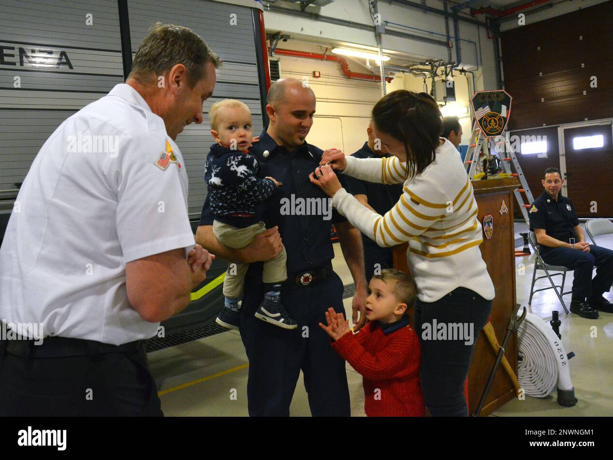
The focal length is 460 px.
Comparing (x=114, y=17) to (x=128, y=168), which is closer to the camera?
(x=128, y=168)

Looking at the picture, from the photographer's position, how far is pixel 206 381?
13.3ft

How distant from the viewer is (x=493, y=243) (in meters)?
2.99

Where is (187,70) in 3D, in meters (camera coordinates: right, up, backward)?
(-0.36, 0.48, -1.37)

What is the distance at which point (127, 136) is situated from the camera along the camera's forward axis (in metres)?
1.15

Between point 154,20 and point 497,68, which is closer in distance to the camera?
point 154,20

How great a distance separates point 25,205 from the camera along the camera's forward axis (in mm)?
1221

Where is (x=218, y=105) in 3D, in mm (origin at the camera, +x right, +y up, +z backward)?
(-437, 617, -2275)

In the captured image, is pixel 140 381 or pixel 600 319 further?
pixel 600 319

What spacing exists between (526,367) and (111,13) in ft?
13.3

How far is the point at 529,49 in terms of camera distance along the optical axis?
46.8 feet

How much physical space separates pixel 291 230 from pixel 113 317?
0.98 metres

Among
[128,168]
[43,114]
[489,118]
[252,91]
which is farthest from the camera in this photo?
[489,118]

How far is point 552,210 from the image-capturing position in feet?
18.3

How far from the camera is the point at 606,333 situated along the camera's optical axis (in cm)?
457

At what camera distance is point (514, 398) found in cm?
340

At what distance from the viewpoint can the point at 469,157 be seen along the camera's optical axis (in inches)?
292

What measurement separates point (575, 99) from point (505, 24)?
3.40m

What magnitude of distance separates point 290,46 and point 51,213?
10.6m

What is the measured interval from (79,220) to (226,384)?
310 cm

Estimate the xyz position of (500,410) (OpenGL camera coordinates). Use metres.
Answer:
(1.36, -1.26, -3.22)

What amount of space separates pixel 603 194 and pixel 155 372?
43.8 feet

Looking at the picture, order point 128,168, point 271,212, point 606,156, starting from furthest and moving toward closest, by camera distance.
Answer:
point 606,156 > point 271,212 > point 128,168
